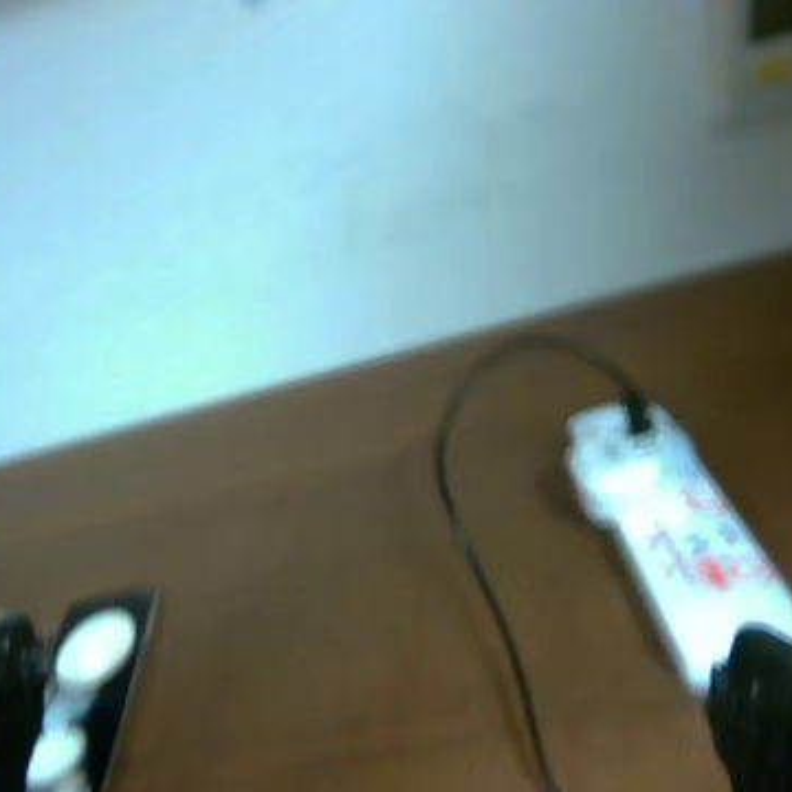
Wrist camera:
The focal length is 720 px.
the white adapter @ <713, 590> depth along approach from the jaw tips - 221 millimetres
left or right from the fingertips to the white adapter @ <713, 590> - right
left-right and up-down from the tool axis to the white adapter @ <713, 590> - right 167 millimetres, then down 174 millimetres
